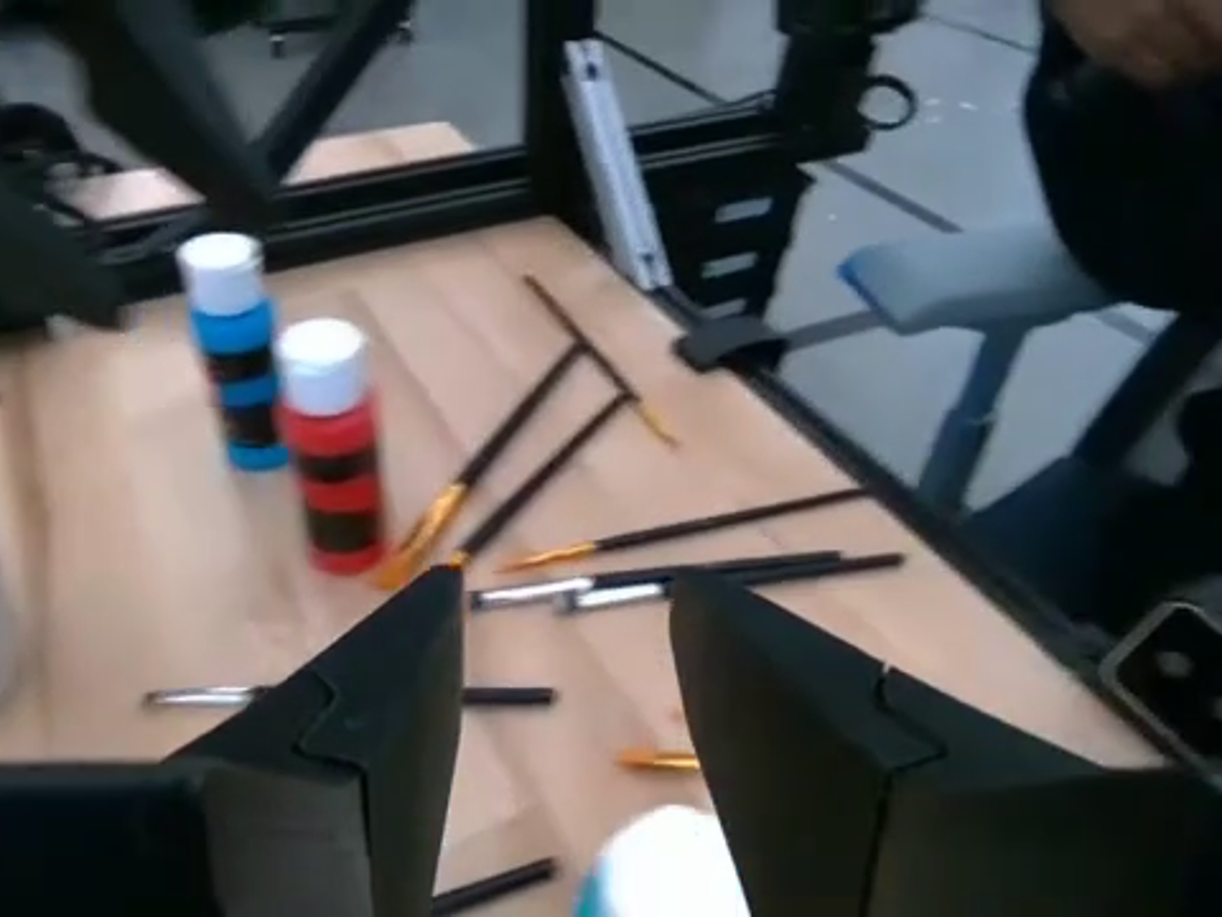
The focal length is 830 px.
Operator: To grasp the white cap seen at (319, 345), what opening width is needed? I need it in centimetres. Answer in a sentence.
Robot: The real width of the white cap seen at (319, 345) is roughly 2.8 centimetres.
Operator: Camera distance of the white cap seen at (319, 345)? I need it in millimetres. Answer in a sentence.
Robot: Along the camera's viewing axis, the white cap seen at (319, 345) is 267 millimetres out.
